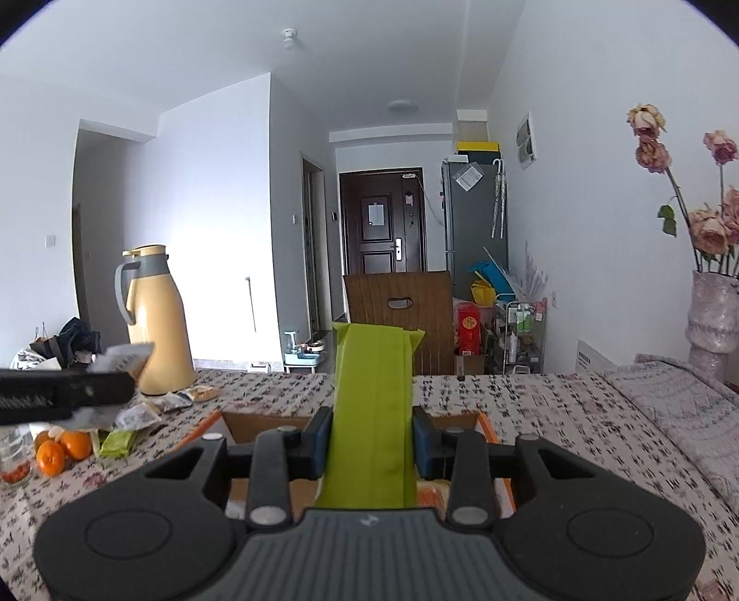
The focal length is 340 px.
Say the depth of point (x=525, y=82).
I'd say 1.65 metres.

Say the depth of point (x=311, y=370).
I'd say 2.96 metres.

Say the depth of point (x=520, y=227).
I'd say 2.42 metres.

